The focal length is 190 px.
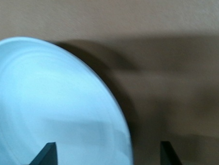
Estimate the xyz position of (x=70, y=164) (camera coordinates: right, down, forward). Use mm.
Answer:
(-43, 90, 212)

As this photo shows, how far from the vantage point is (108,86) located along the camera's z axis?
0.586 feet

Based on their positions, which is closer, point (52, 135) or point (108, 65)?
point (108, 65)

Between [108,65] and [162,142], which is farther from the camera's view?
[108,65]

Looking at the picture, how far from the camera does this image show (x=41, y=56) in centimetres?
19.1

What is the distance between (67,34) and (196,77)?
126mm

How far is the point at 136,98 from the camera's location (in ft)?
0.56

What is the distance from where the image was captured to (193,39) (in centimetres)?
13.9

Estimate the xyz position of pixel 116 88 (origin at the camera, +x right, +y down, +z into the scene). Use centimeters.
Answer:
(0.7, 0.6, 17.6)

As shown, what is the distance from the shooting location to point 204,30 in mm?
134

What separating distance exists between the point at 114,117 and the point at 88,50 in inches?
2.64

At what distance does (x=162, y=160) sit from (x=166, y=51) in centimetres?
8.5

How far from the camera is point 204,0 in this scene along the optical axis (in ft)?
0.42

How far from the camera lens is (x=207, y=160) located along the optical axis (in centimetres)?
15.4

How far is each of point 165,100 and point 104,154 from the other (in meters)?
0.08

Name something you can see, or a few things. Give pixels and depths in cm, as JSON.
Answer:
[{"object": "blue plate", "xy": [47, 111], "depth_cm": 21.0}]

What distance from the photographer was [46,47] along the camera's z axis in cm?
17.9

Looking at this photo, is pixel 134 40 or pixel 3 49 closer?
pixel 134 40
